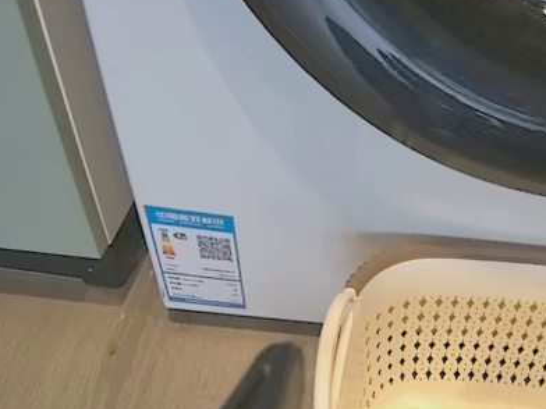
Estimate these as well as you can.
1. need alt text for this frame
Lower front of a white washing machine with a label on its corner, next to a cream perforated basket on a wood-look floor.
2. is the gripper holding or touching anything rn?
No, the gripper doesn't appear to be holding or touching anything.
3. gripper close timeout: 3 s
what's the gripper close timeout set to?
3 s
4. What's the camera depth reading for the washing machine door at (525,100)?
14.3 inches
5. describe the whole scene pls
The view looks down at the lower front of a white front-loading washer with a dark round door and a blue and white label with a QR code near its bottom corner. A cream perforated basket sits at the lower right, and a grey-green cabinet-like panel stands on the left. The floor is brownish with a wood look, and a blurry dark shape pokes in at the bottom edge.
